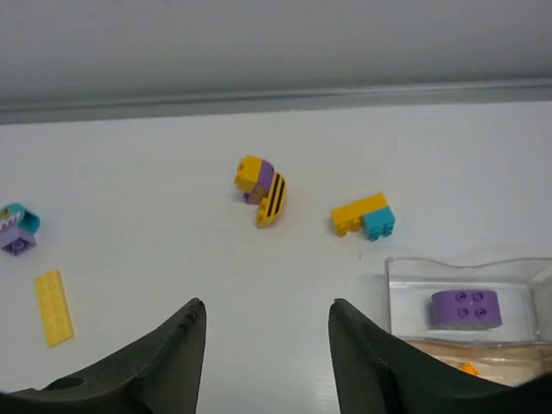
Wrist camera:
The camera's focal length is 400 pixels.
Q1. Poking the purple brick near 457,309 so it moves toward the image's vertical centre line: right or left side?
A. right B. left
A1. A.

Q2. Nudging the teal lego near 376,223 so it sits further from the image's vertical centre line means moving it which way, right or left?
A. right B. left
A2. A.

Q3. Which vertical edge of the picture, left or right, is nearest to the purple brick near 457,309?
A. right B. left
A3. A.

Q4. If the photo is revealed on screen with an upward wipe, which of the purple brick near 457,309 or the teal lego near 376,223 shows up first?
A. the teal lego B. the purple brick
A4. B.

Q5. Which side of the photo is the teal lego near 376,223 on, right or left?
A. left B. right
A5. B.

